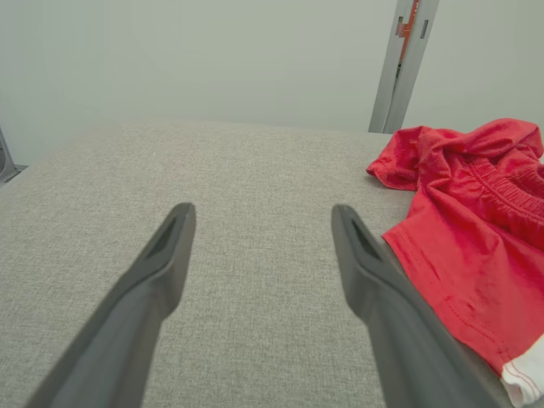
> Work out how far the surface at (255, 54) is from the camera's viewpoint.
Estimated at 28.9 in.
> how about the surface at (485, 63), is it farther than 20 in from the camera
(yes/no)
yes
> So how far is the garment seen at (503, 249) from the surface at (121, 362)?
roughly 11.0 in
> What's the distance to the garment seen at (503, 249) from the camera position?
About 10.1 in.
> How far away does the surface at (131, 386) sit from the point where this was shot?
2.5 in.
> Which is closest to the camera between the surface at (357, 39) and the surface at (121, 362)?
Looks like the surface at (121, 362).
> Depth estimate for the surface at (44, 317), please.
Somewhere near 8.5 in.
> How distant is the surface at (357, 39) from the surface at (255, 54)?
Around 8.6 in, point to point.
